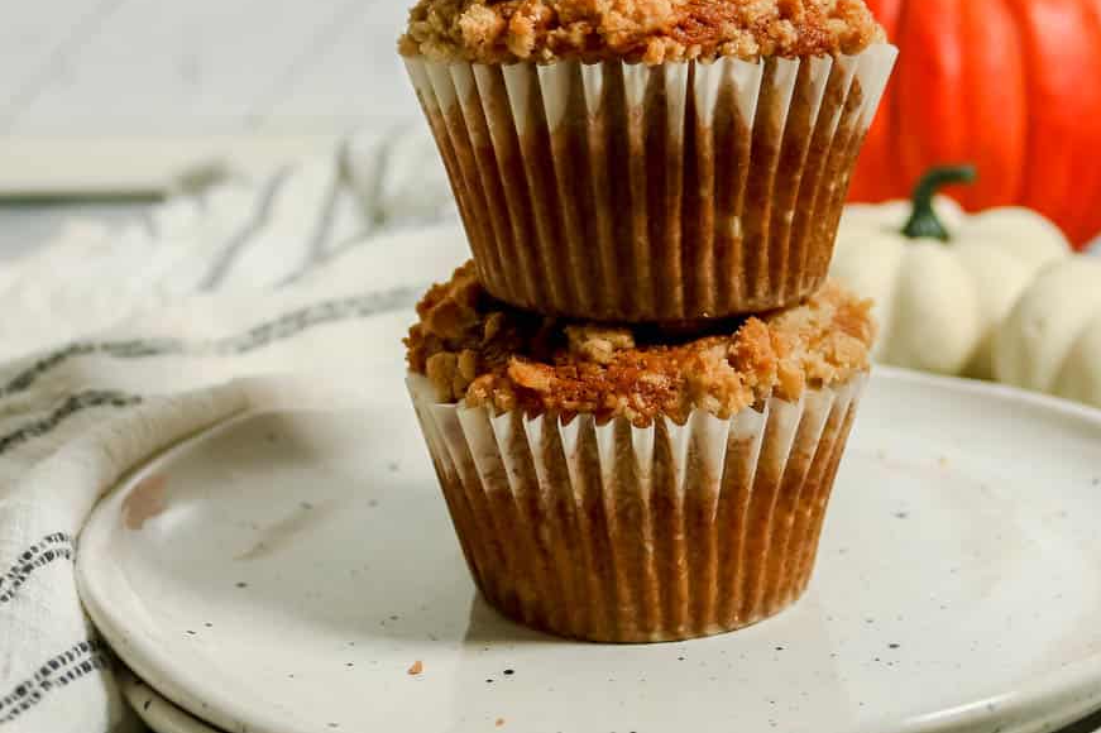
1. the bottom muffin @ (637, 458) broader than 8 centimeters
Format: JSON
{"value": false}
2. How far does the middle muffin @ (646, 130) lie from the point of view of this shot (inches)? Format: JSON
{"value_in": 15.3}
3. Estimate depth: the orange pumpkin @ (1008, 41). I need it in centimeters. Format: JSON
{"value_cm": 66.8}
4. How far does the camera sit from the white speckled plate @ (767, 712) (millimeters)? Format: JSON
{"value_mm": 369}
